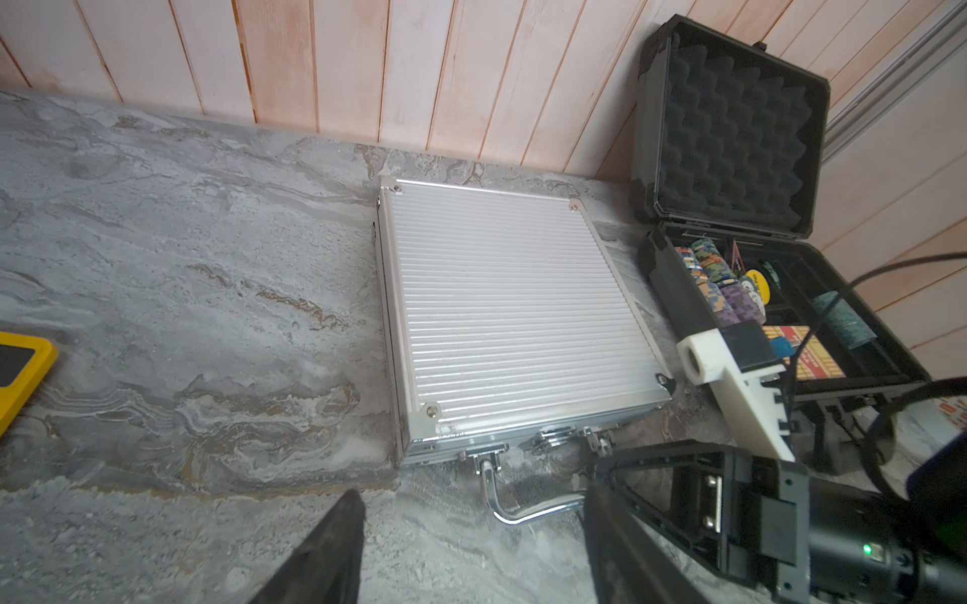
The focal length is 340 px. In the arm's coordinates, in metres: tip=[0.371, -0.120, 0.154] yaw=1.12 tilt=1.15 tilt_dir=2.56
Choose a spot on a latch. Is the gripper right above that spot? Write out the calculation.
Latch: at (555, 437)
Where the gripper would land: (408, 548)
Offset right in the picture ≈ 0.084 m
Offset up in the picture ≈ 0.055 m
Picture right, in the arm's axes = (cos(yaw), sin(yaw)) = (cos(1.12), sin(1.12)) = (0.436, 0.900)
Picture up, in the arm's axes = (-sin(yaw), cos(yaw)) = (-0.900, 0.436)
Move = offset right * picture right + offset up * picture up = 0.084 * (0.436, 0.900) + 0.055 * (-0.900, 0.436) = (-0.013, 0.100) m
Goal = tip + move = (0.371, -0.120) + (-0.013, 0.100) = (0.358, -0.020) m
Length of the move = sqrt((-0.013)^2 + 0.100^2) = 0.101 m
Lined up (within 0.02 m)? 0.101 >= 0.02, so no
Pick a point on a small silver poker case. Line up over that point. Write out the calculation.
Small silver poker case: at (517, 314)
Where the gripper would land: (408, 548)
Offset right in the picture ≈ 0.053 m
Offset up in the picture ≈ 0.127 m
Picture right, in the arm's axes = (cos(yaw), sin(yaw)) = (cos(1.12), sin(1.12)) = (0.436, 0.900)
Picture up, in the arm's axes = (-sin(yaw), cos(yaw)) = (-0.900, 0.436)
Move = offset right * picture right + offset up * picture up = 0.053 * (0.436, 0.900) + 0.127 * (-0.900, 0.436) = (-0.091, 0.103) m
Goal = tip + move = (0.371, -0.120) + (-0.091, 0.103) = (0.280, -0.017) m
Length of the move = sqrt((-0.091)^2 + 0.103^2) = 0.137 m
Lined up before the move (within 0.02 m)? 0.137 >= 0.02, so no
